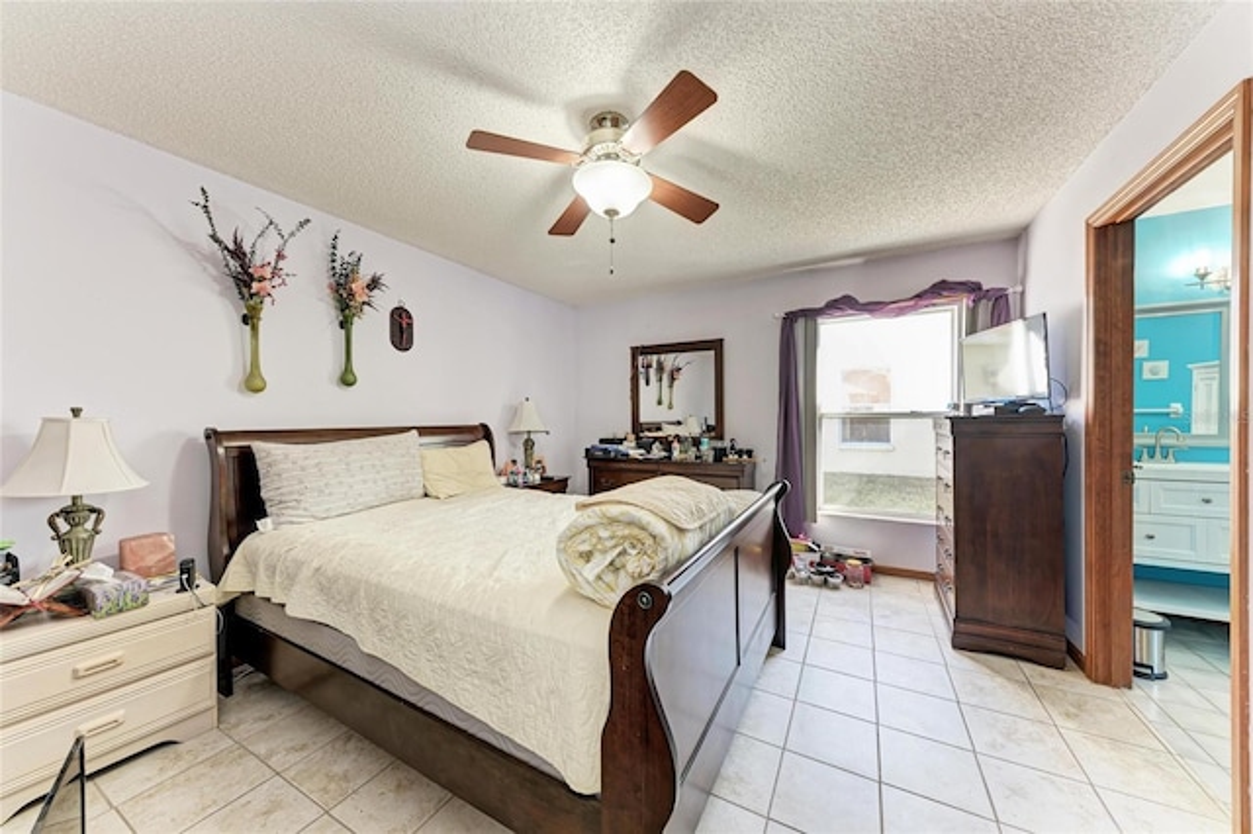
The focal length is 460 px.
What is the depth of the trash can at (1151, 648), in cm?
219.6
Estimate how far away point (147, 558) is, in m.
2.004
